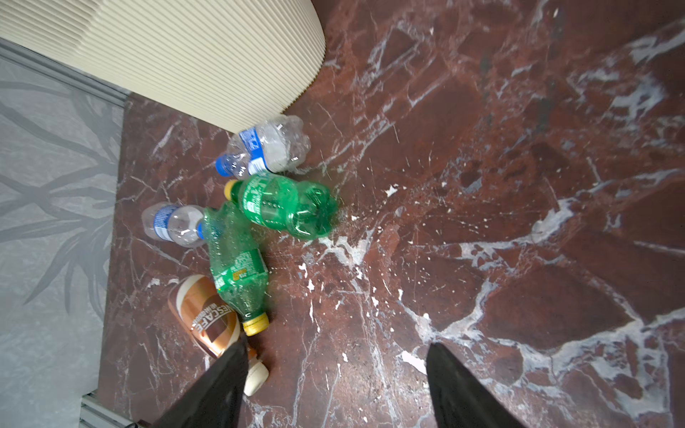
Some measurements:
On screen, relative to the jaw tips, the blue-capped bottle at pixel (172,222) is higher.
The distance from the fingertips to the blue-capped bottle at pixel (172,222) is 36.0 centimeters.
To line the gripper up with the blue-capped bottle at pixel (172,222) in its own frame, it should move 23.7 centimeters left and 8.2 centimeters down.
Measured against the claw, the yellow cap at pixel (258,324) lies left.
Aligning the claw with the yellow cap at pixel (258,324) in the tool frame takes 9.1 centimeters left and 15.8 centimeters down.
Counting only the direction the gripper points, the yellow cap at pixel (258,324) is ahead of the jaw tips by 14.8 centimeters.
